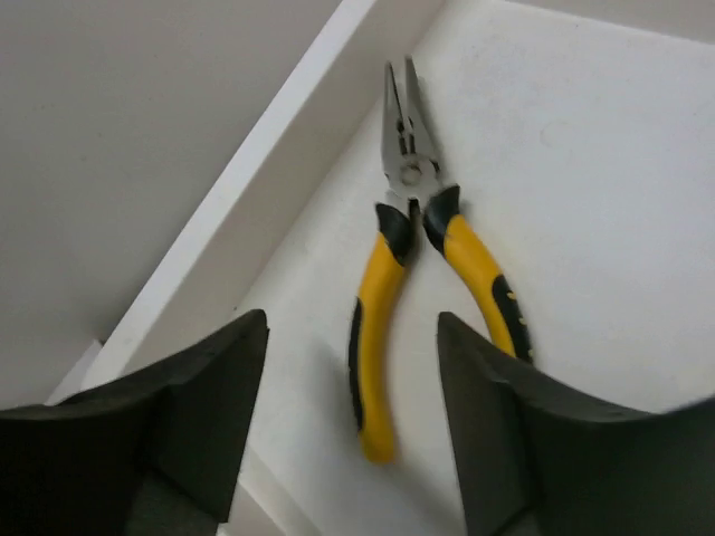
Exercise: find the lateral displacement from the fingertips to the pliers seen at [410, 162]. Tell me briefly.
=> Looks like 2.3cm to the right.
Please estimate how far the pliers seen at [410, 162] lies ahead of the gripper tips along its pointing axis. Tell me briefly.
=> 6.5cm from the fingertips.
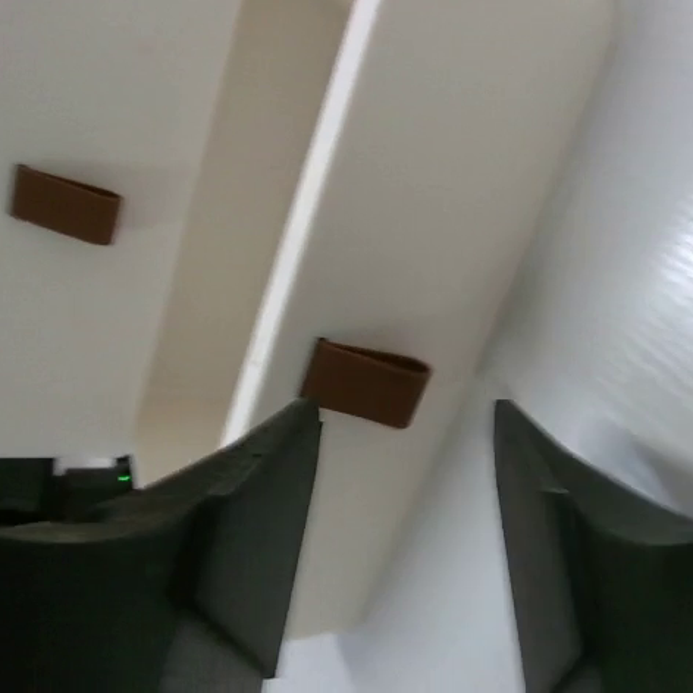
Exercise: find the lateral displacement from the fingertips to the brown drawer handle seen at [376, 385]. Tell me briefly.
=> Looks like 0.9cm to the left.
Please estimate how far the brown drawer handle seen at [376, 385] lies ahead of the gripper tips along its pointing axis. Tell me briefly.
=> 1.9cm from the fingertips.
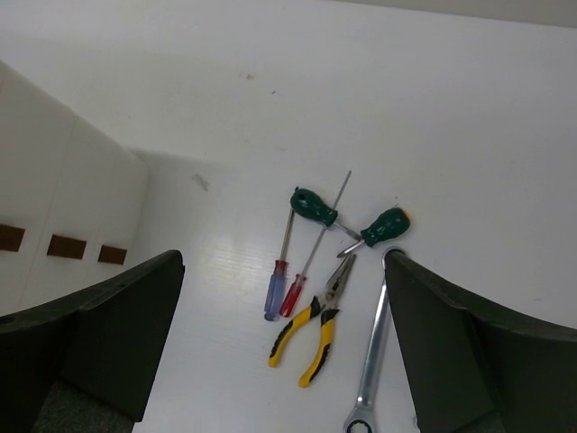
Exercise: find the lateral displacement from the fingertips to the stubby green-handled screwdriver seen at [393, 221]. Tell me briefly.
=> Looks like 11.8cm to the right.
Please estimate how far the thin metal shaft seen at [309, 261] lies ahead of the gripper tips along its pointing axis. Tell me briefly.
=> 15.9cm from the fingertips.
